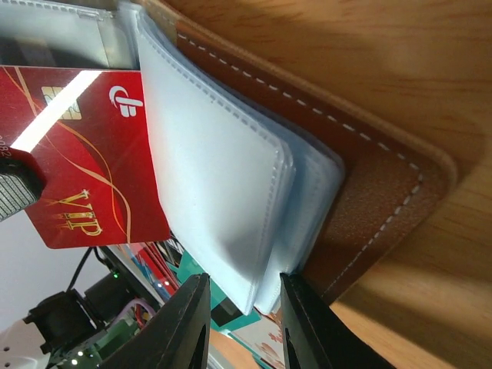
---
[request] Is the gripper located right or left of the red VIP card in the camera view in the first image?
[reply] right
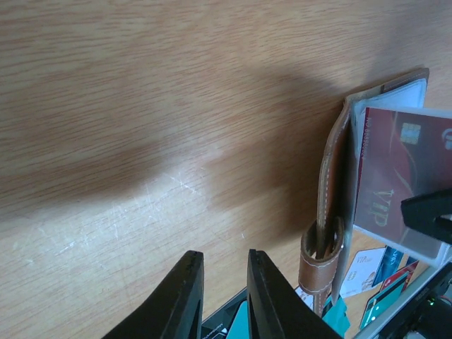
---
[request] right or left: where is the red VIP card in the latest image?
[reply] right
